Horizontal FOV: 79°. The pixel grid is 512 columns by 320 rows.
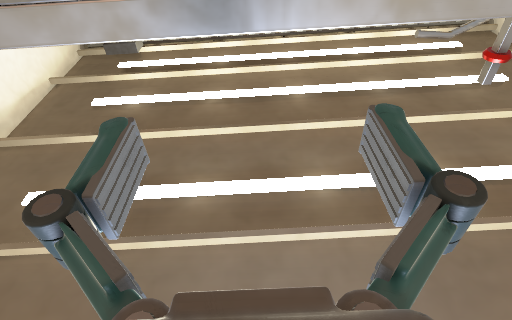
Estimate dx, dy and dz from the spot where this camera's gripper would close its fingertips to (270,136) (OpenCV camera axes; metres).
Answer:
(0.288, -0.452, 5.957)

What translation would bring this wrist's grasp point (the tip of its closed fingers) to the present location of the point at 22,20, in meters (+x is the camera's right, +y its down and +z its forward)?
(-0.165, -0.087, 0.084)

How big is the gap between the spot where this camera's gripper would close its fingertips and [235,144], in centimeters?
584.7

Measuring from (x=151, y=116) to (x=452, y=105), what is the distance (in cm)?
650.4

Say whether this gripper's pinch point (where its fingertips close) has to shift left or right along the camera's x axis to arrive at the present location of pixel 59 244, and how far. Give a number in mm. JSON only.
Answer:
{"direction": "left", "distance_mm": 56}

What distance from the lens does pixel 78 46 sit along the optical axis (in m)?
9.43

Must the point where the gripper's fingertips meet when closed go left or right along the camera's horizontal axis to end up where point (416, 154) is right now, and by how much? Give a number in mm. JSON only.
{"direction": "right", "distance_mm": 54}

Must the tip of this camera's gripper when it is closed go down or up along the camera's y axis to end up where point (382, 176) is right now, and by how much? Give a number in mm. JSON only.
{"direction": "down", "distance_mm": 18}

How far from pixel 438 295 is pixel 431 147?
2.87m

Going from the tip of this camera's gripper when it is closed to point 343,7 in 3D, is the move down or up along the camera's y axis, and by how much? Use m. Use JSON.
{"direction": "up", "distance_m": 0.097}

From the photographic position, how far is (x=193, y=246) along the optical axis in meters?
4.31

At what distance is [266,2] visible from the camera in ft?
0.71

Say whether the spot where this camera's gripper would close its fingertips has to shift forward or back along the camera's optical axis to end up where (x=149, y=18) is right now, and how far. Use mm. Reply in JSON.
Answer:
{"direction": "forward", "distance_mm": 86}

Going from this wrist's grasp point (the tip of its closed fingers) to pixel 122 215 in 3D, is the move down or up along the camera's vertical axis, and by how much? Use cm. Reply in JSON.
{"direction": "down", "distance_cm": 3.2}

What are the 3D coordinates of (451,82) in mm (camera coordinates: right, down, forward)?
(4460, -1768, 7049)

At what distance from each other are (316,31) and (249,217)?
6900 millimetres

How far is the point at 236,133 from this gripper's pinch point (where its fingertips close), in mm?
6124

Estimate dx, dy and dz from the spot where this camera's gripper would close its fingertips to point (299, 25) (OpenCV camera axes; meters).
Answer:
(0.034, -0.087, 0.092)

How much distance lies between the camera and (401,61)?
25.973 feet

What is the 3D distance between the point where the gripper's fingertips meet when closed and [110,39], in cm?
16.3
